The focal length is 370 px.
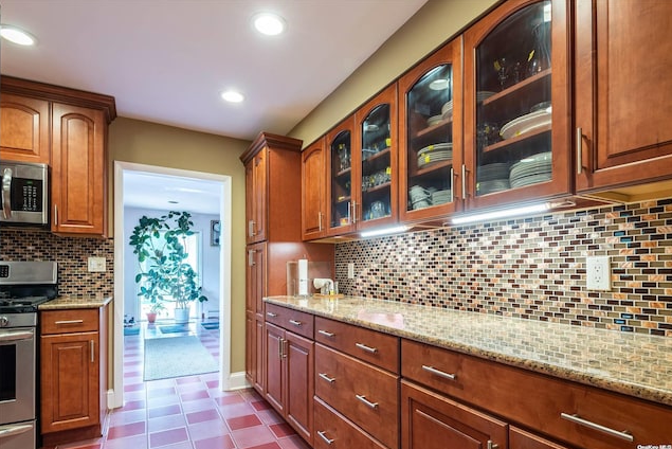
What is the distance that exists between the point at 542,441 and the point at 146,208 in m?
7.91

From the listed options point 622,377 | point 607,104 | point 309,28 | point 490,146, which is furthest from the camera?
point 309,28

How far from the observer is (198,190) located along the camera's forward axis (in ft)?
18.4

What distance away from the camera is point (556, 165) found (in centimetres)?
122

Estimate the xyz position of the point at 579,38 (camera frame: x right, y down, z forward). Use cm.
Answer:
(76, -58, 117)

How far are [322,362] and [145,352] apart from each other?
386 centimetres

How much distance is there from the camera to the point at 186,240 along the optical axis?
8.04 meters

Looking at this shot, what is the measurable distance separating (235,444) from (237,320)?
1333mm

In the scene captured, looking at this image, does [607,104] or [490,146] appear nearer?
[607,104]

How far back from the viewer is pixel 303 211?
3.13 meters

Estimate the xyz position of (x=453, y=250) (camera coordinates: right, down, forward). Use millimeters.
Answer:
(637, 140, 2018)

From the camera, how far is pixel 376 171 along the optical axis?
224 centimetres

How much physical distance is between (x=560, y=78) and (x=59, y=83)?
306cm

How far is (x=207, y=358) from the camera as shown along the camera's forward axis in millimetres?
4543

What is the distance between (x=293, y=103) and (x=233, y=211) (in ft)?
4.17

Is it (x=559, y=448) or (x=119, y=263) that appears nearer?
(x=559, y=448)

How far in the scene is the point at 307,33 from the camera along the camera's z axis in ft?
6.80

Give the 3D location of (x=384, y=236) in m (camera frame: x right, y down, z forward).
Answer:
(0.33, 0.08, 2.56)

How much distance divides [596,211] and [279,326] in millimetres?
2026

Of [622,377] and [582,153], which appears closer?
[622,377]

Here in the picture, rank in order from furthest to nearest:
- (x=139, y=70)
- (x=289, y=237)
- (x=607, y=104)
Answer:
(x=289, y=237) → (x=139, y=70) → (x=607, y=104)

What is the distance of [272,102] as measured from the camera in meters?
2.95

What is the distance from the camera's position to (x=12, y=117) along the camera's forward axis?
2549 mm
